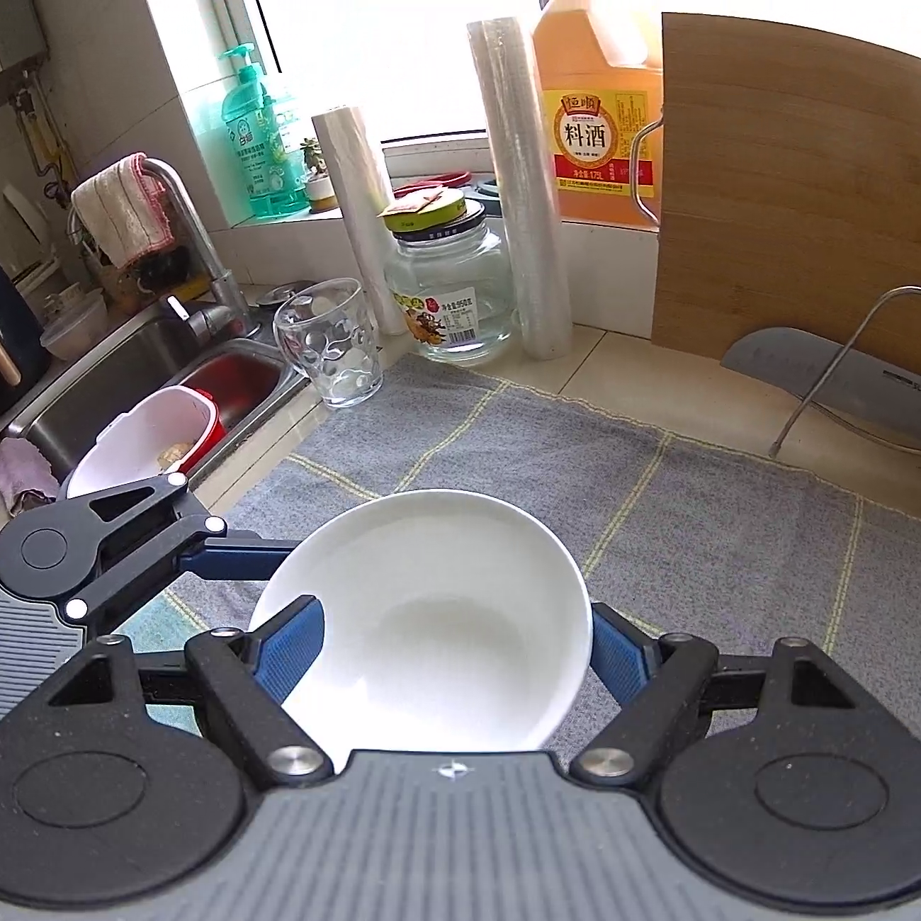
[request] Say the sink located at (137,375) is blown rightward. Does it drift toward the middle or the edge of the image?
[reply] the middle
[request] Which side edge, left or right, would the sink located at (137,375) leave the frame through if it took the shortest horizontal path out?
[reply] left
[request] To approach the cooking-wine jug from the side facing the tumbler, do I come in from the left or right, in the camera view?
[reply] left
[request] To widen the gap between the tumbler and the cooking-wine jug by moving only the cooking-wine jug, should it be shoved left or right in the image?
[reply] right
